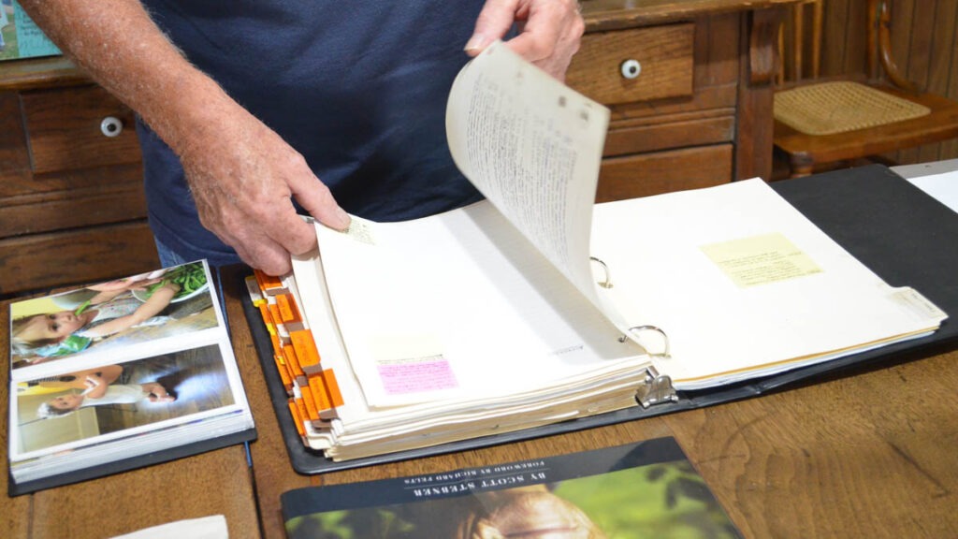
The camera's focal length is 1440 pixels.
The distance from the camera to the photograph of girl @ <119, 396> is 44.1 inches.
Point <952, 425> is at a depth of 42.6 inches.
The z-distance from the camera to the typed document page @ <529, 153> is 43.7 inches.
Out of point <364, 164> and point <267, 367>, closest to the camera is point <267, 367>.
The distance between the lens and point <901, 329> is 45.2 inches.
